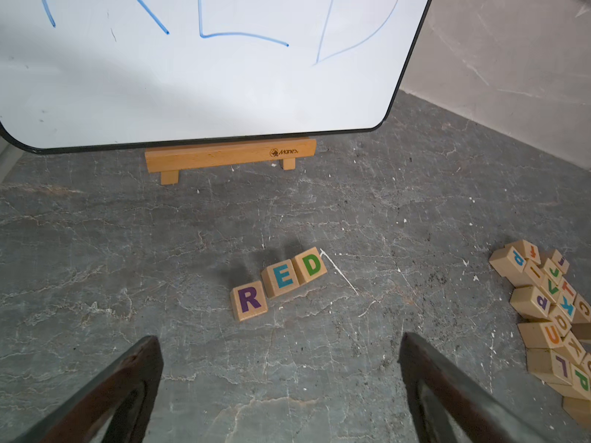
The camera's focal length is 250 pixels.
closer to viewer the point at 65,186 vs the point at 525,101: The point at 65,186
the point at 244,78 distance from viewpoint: 24.0 centimetres
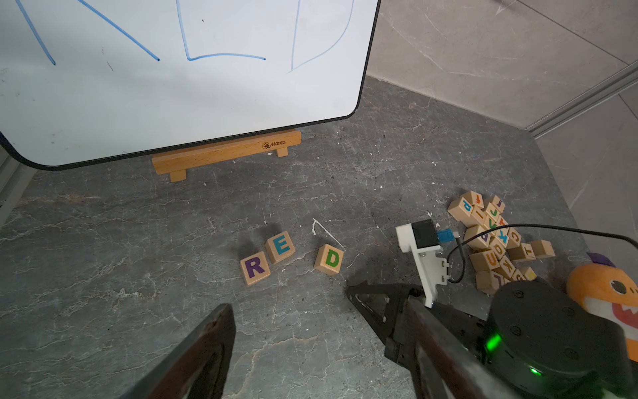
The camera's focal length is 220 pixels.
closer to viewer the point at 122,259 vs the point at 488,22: The point at 122,259
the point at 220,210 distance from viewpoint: 31.4 centimetres
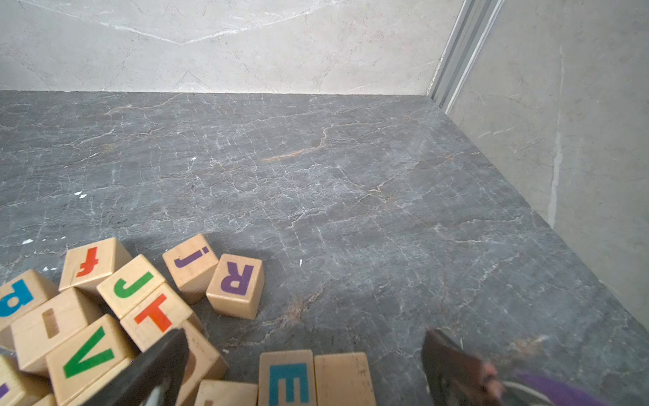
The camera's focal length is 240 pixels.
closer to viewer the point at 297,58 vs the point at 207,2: The point at 207,2
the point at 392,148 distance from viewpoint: 32.8 centimetres
